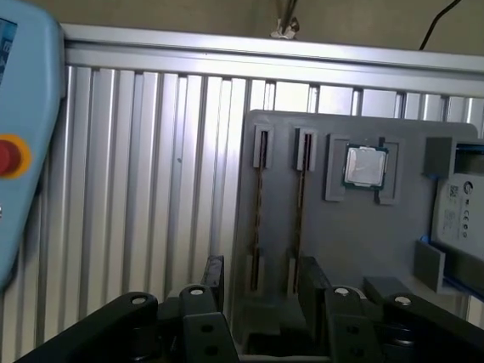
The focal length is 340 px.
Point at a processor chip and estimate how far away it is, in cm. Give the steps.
Location: (365, 161)
Edge pixels: (362, 187), (367, 146)
Span in the image = sqrt((367 - 362)^2 + (187 - 146)^2) = 41 px
Actual span: about 3.5 cm
Distance from the camera = focal length * actual span / span in the image = 340 * 3.5 / 41 = 29.0 cm
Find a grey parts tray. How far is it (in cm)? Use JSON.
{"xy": [361, 233], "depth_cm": 29.9}
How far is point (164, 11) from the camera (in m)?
1.06
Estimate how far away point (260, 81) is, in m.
0.30
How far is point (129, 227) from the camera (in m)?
0.31
